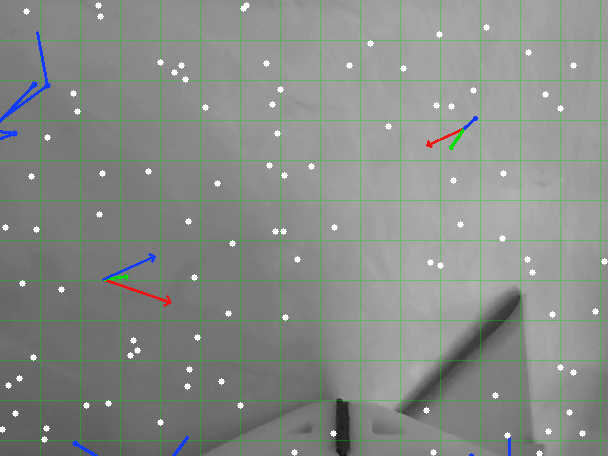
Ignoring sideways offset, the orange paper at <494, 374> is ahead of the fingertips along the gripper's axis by 3.8 centimetres.
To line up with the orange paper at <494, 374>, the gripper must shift right.
